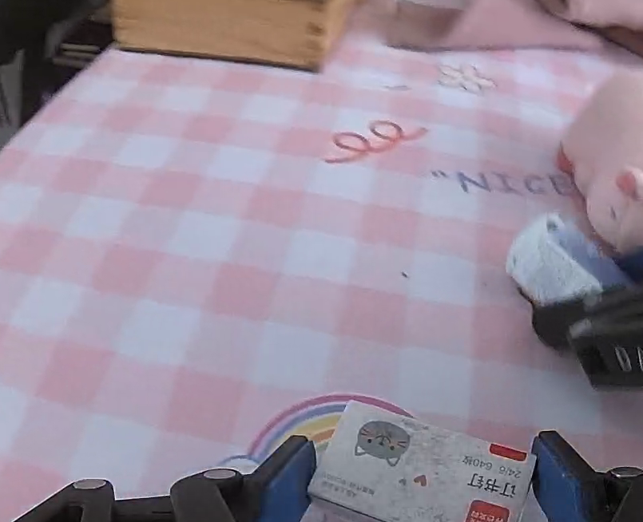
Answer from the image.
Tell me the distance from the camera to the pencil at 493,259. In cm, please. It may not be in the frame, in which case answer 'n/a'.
n/a
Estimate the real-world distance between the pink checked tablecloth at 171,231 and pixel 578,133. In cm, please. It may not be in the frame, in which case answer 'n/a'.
20.4 cm
